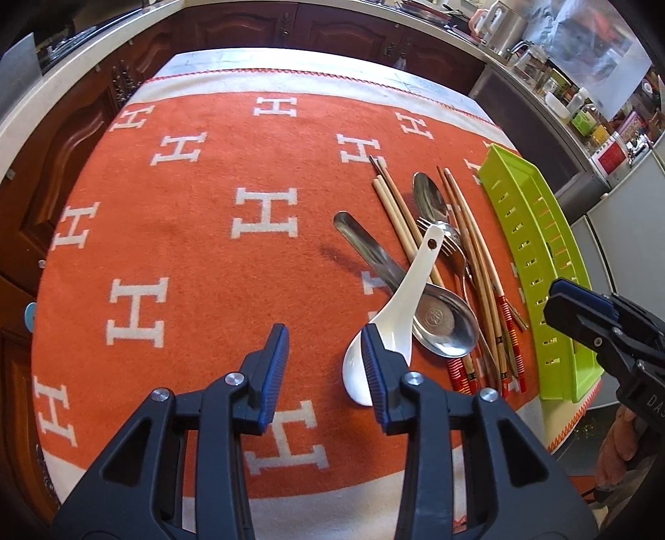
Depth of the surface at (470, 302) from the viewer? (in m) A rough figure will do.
0.18 metres
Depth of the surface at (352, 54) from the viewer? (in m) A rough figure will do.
0.65 metres
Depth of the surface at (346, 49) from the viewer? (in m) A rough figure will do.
0.63 metres
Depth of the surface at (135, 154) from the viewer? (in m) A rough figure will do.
0.18 metres
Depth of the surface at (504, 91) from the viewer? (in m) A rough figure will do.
0.60 metres
